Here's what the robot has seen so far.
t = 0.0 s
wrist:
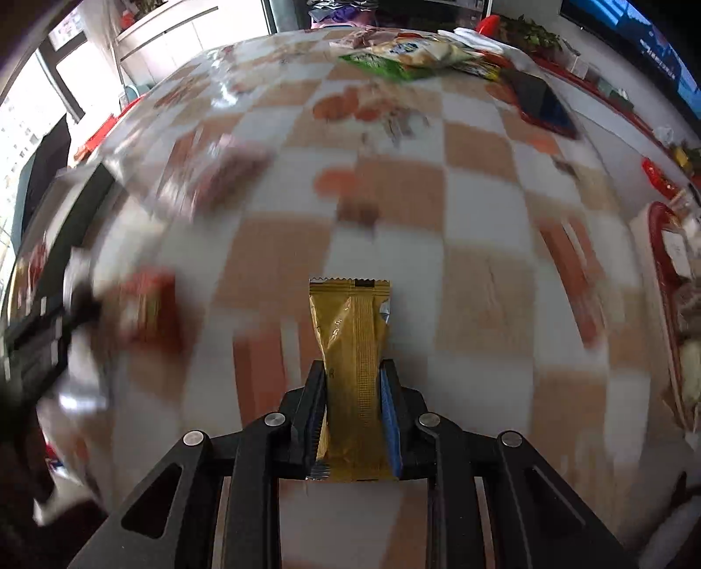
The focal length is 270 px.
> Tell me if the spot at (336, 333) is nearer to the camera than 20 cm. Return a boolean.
true
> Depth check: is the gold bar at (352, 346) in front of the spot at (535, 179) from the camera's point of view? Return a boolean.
true
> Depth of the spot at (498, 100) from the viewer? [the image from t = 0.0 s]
20.7 cm
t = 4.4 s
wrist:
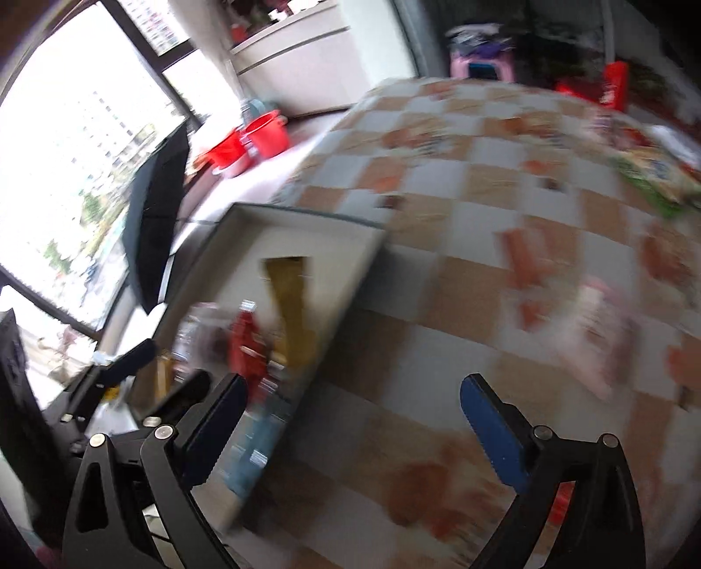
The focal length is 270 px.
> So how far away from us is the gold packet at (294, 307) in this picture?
19.7 cm
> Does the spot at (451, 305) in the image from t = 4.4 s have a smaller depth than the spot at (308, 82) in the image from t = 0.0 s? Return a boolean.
true
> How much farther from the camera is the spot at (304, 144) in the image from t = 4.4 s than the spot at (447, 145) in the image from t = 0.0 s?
134.6 cm
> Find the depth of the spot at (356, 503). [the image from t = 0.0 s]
10.5 cm
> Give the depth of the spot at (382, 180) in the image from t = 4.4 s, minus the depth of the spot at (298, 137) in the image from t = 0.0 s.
9.4 cm
